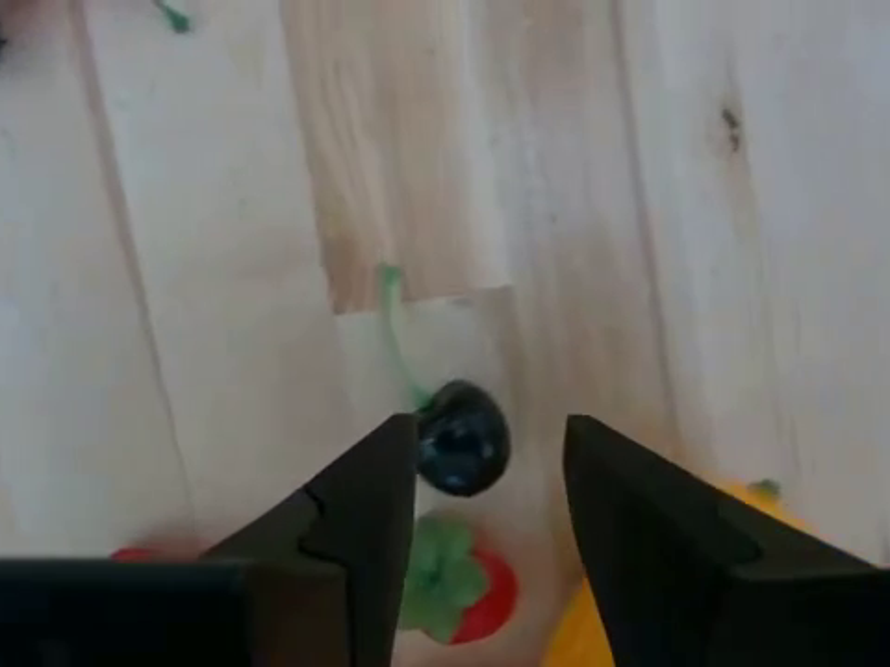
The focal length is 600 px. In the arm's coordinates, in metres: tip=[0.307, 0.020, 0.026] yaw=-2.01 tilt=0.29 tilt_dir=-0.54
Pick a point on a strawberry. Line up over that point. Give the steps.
Strawberry: at (464, 578)
Spot straight below the gripper: (481, 412)
Error right in the picture: about -0.003 m
Error up in the picture: about -0.039 m
Picture right, in the arm's axes = (cos(yaw), sin(yaw)) = (cos(-2.01), sin(-2.01)) = (-0.425, -0.905)
Picture up, in the arm's axes = (-sin(yaw), cos(yaw)) = (0.905, -0.425)
Move = error right * picture right + error up * picture up = -0.003 * (-0.425, -0.905) + (-0.039) * (0.905, -0.425) = (-0.034, 0.019) m
Target = tip + move = (0.307, 0.020) + (-0.034, 0.019) = (0.273, 0.039) m
Distance to move = sqrt((-0.034)^2 + 0.019^2) = 0.039 m
Already lined up (within 0.02 m)? 0.039 >= 0.02, so no
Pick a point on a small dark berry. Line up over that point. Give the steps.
Small dark berry: at (464, 441)
Spot straight below the gripper: (481, 412)
Error right in the picture: about -0.004 m
Error up in the picture: about -0.006 m
Picture right, in the arm's axes = (cos(yaw), sin(yaw)) = (cos(-2.01), sin(-2.01)) = (-0.425, -0.905)
Picture up, in the arm's axes = (-sin(yaw), cos(yaw)) = (0.905, -0.425)
Move = error right * picture right + error up * picture up = -0.004 * (-0.425, -0.905) + (-0.006) * (0.905, -0.425) = (-0.004, 0.006) m
Target = tip + move = (0.307, 0.020) + (-0.004, 0.006) = (0.303, 0.026) m
Distance to move = sqrt((-0.004)^2 + 0.006^2) = 0.007 m
Already lined up (within 0.02 m)? 0.007 < 0.02, so yes
